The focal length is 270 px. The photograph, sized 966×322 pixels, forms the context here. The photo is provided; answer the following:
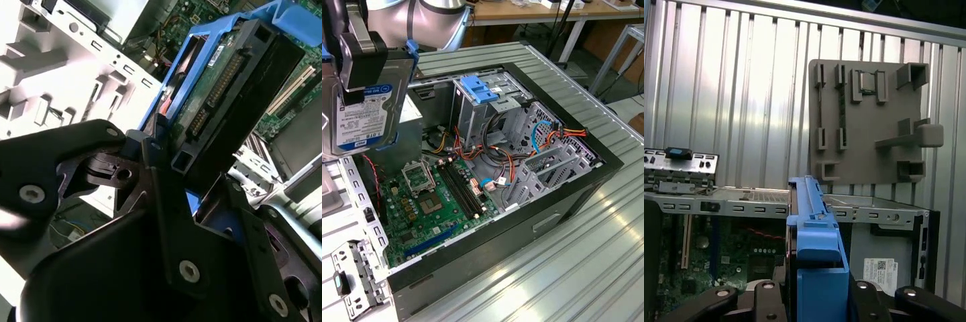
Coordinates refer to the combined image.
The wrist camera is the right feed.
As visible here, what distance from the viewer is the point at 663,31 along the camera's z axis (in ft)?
1.400

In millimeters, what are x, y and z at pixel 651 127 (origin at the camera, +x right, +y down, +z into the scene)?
(-248, -54, 418)

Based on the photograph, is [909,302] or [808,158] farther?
[808,158]

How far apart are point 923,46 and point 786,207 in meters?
0.429

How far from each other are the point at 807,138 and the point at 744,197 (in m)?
0.197

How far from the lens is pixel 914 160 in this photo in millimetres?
451

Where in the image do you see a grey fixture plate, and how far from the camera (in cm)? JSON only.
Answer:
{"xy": [863, 128], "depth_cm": 47.3}

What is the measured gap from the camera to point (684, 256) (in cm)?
39.2

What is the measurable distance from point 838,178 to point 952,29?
0.375 meters

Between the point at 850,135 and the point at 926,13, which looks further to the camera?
the point at 926,13

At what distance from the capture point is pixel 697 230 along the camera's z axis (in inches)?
15.93

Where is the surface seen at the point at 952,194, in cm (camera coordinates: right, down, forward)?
(28.2, 6.4, 51.1)

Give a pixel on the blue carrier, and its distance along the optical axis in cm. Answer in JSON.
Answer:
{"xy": [813, 229], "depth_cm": 12.2}

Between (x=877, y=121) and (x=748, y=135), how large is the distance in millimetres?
229

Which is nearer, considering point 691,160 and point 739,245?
point 691,160

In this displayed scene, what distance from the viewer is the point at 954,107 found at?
1.700 feet

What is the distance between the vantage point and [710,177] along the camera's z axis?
30.8 cm

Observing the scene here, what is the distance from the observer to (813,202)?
166 millimetres

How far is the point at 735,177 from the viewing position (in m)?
0.440
